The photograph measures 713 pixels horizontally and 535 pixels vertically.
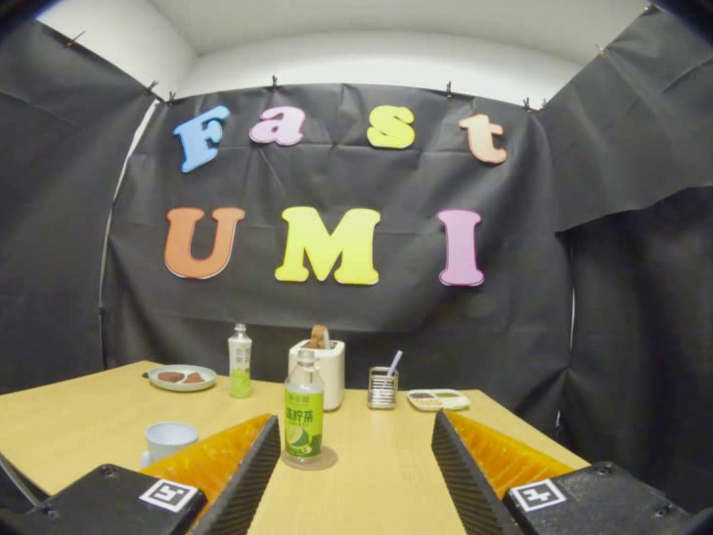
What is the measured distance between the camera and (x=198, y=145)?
1118mm

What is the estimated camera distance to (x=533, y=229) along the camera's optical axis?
1032 millimetres

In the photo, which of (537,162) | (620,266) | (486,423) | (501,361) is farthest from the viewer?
(537,162)

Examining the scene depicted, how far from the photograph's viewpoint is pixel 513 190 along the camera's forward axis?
1073mm

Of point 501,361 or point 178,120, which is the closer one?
point 501,361

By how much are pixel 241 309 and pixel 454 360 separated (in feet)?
2.398

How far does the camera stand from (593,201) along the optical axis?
0.858m

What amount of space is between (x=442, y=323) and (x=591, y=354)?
0.557 meters

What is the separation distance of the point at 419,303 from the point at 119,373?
0.981 metres

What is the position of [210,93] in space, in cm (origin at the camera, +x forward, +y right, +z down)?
(120.4, -72.0, -101.3)

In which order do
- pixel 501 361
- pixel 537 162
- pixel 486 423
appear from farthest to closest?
1. pixel 537 162
2. pixel 501 361
3. pixel 486 423

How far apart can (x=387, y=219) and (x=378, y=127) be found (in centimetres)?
47.1

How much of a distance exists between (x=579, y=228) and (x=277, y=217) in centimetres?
110.4

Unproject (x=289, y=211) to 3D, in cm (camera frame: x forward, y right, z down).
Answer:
(108.2, -23.3, -22.7)

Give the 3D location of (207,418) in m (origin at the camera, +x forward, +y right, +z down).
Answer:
(0.519, -0.307, 0.344)

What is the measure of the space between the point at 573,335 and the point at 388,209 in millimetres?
853

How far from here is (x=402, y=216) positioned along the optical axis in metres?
1.081

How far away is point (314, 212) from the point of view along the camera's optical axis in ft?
3.553

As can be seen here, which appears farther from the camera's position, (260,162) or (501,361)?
(260,162)

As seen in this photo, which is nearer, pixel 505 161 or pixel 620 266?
pixel 620 266

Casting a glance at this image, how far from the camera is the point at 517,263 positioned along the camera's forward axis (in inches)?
40.04

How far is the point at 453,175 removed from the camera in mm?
1108

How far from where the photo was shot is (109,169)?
0.941m
